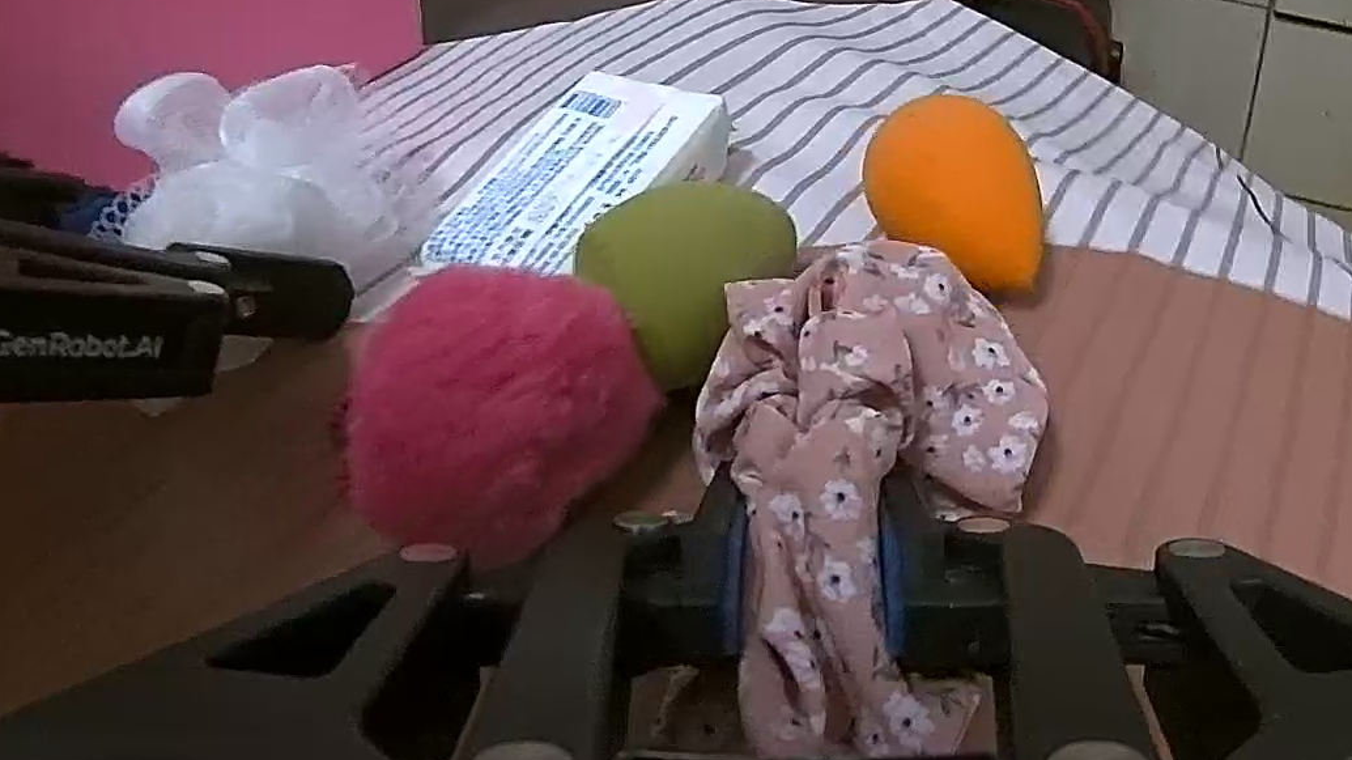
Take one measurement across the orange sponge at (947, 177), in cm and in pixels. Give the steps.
Physical span ≈ 4.8 cm
Endpoints: (870, 133), (1046, 234)
Span in pixels = sqrt((1046 - 870)^2 + (234 - 133)^2) = 203 px
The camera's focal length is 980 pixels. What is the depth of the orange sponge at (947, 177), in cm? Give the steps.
Distance from the camera = focal length * physical span / span in pixels = 980 * 4.8 / 203 = 23.2 cm
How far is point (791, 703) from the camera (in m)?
0.102
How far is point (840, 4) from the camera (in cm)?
39.9
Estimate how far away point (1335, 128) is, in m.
0.845
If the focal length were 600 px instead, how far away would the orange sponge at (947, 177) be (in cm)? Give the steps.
Distance from the camera = focal length * physical span / span in pixels = 600 * 4.8 / 203 = 14.2 cm
